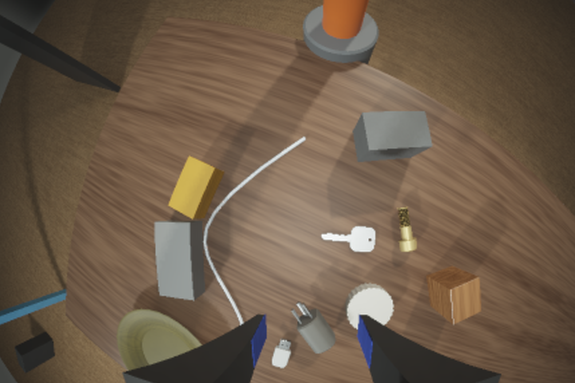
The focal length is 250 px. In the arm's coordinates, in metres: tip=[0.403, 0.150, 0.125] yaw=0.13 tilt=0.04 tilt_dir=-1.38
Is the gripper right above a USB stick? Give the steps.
USB stick: pixel (282, 354)
Going straight down, the gripper lands at: (312, 283)
Error right in the image ≈ -0.034 m
Error up in the image ≈ -0.085 m
Image right, in the arm's axes = (cos(yaw), sin(yaw)) = (cos(0.13), sin(0.13)) = (0.992, 0.130)
Image up, in the arm's axes = (-sin(yaw), cos(yaw)) = (-0.130, 0.992)
Move = error right × image right + error up × image up = -0.034 × (0.992, 0.130) + (-0.085) × (-0.130, 0.992) = (-0.023, -0.089) m
Target = tip + move = (0.403, 0.150) + (-0.023, -0.089) = (0.380, 0.061) m
Distance to move = √((-0.023)² + (-0.089)²) = 0.092 m
Lined up (within 0.02 m)? 0.092 ≥ 0.02, so no
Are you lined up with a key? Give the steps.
Key: pixel (357, 239)
Going straight down, the gripper lands at: (312, 283)
Error right in the image ≈ 0.047 m
Error up in the image ≈ 0.047 m
Image right, in the arm's axes = (cos(yaw), sin(yaw)) = (cos(0.13), sin(0.13)) = (0.992, 0.130)
Image up, in the arm's axes = (-sin(yaw), cos(yaw)) = (-0.130, 0.992)
Move = error right × image right + error up × image up = 0.047 × (0.992, 0.130) + 0.047 × (-0.130, 0.992) = (0.041, 0.053) m
Target = tip + move = (0.403, 0.150) + (0.041, 0.053) = (0.444, 0.203) m
Distance to move = √(0.041² + 0.053²) = 0.067 m
Lined up (within 0.02 m)? 0.067 ≥ 0.02, so no
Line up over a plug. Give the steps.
Plug: pixel (314, 328)
Going straight down, the gripper lands at: (312, 283)
Error right in the image ≈ 0.001 m
Error up in the image ≈ -0.036 m
Image right, in the arm's axes = (cos(yaw), sin(yaw)) = (cos(0.13), sin(0.13)) = (0.992, 0.130)
Image up, in the arm's axes = (-sin(yaw), cos(yaw)) = (-0.130, 0.992)
Move = error right × image right + error up × image up = 0.001 × (0.992, 0.130) + (-0.036) × (-0.130, 0.992) = (0.006, -0.036) m
Target = tip + move = (0.403, 0.150) + (0.006, -0.036) = (0.409, 0.114) m
Distance to move = √(0.006² + (-0.036)²) = 0.036 m
Already lined up (within 0.02 m)? 0.036 ≥ 0.02, so no
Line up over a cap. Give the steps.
Cap: pixel (369, 304)
Going straight down, the gripper lands at: (312, 283)
Error right in the image ≈ 0.059 m
Error up in the image ≈ -0.020 m
Image right, in the arm's axes = (cos(yaw), sin(yaw)) = (cos(0.13), sin(0.13)) = (0.992, 0.130)
Image up, in the arm's axes = (-sin(yaw), cos(yaw)) = (-0.130, 0.992)
Move = error right × image right + error up × image up = 0.059 × (0.992, 0.130) + (-0.020) × (-0.130, 0.992) = (0.061, -0.012) m
Target = tip + move = (0.403, 0.150) + (0.061, -0.012) = (0.464, 0.138) m
Distance to move = √(0.061² + (-0.012)²) = 0.062 m
Already lined up (within 0.02 m)? 0.062 ≥ 0.02, so no
